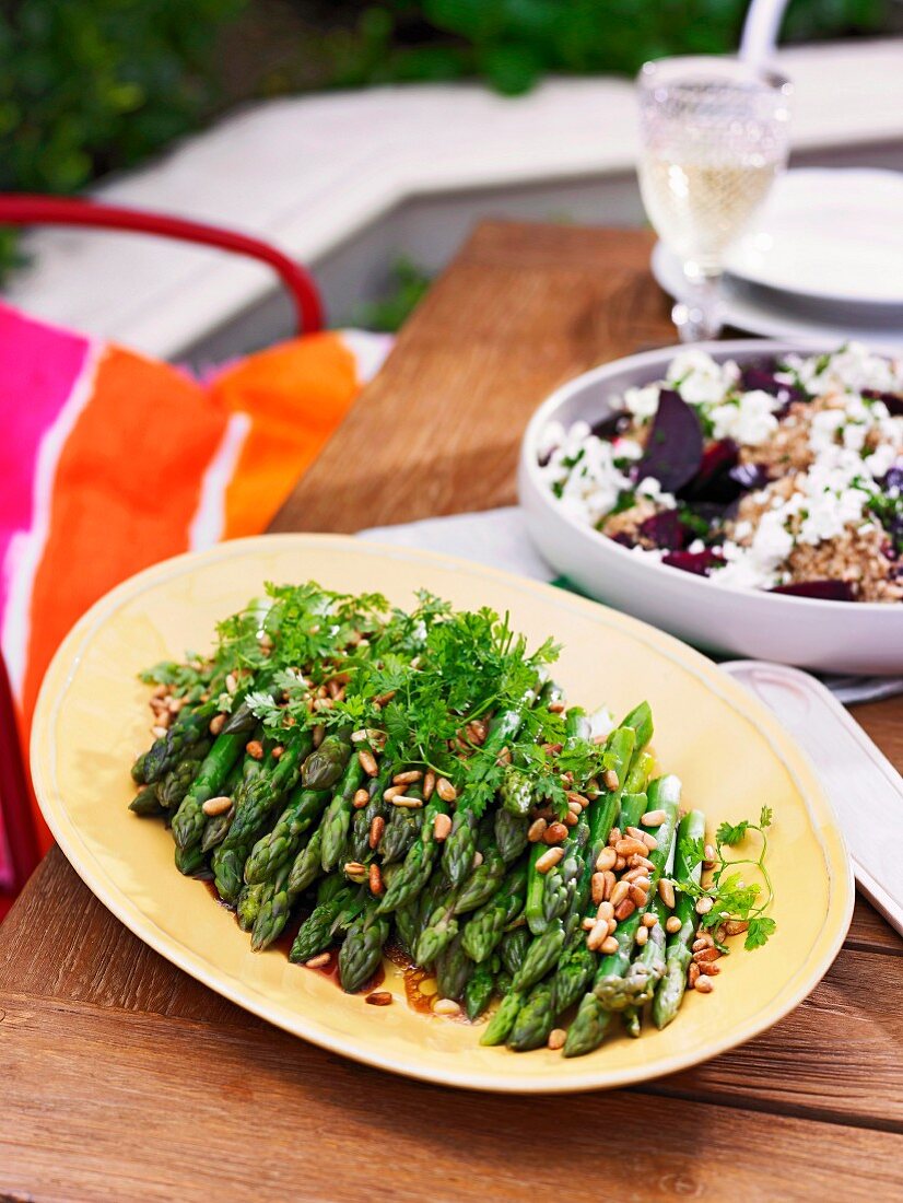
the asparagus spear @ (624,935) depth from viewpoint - 0.75 m
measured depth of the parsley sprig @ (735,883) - 0.76 m
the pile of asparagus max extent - 0.24 m
